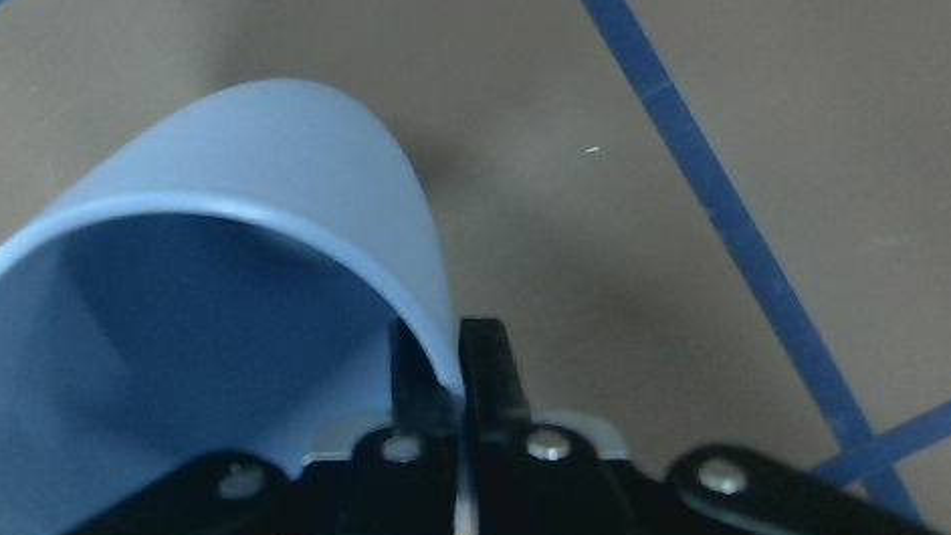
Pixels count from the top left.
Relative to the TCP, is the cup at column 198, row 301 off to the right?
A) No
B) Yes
A
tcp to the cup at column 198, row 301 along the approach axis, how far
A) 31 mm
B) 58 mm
B
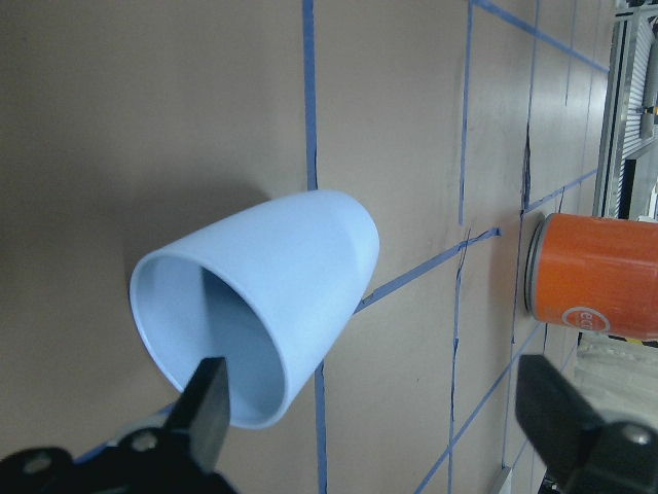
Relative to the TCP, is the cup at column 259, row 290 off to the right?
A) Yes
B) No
B
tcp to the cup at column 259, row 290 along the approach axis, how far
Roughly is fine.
10 mm
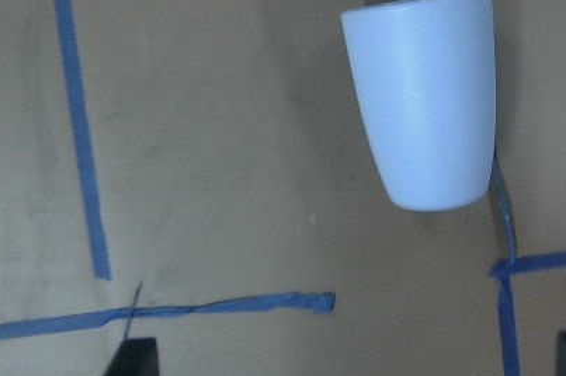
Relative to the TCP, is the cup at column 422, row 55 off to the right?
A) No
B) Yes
B
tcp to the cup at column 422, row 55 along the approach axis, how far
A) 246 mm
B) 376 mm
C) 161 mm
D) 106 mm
C
